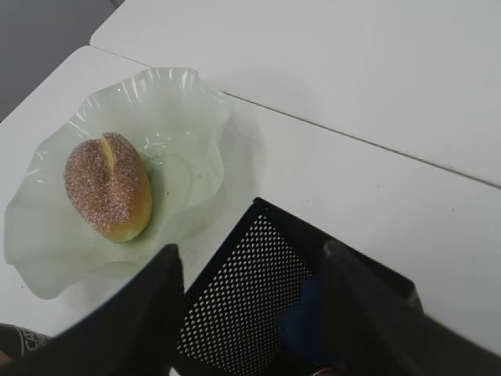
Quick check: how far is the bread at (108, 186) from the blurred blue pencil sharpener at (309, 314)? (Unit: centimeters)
approx. 18.6 cm
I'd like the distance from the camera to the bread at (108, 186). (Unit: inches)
approx. 12.0 in
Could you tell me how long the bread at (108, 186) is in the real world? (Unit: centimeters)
approx. 9.4 cm
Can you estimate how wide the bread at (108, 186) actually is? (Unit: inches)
approx. 2.5 in
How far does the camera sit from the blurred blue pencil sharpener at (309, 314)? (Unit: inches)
approx. 8.2 in
